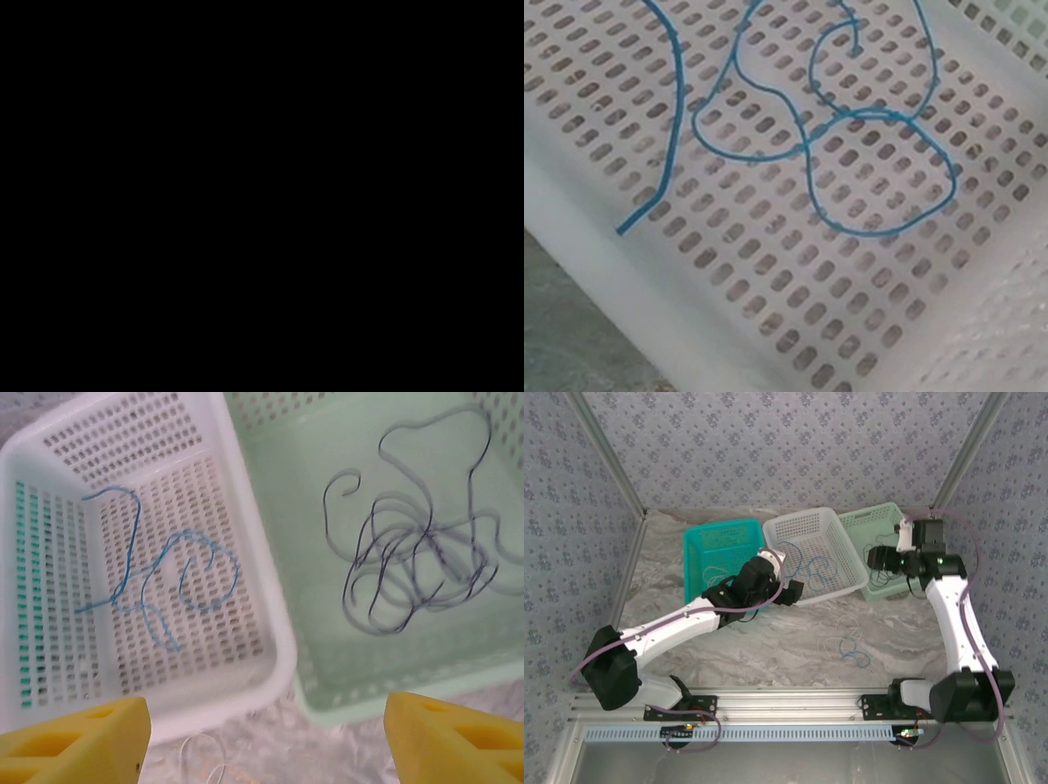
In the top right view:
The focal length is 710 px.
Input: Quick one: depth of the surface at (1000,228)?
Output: 0.316 meters
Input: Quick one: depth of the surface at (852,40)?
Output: 0.349 meters
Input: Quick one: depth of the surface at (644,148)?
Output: 0.311 meters
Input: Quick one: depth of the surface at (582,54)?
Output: 0.327 meters
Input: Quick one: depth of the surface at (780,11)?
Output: 0.352 meters
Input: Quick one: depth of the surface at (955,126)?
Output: 0.334 meters
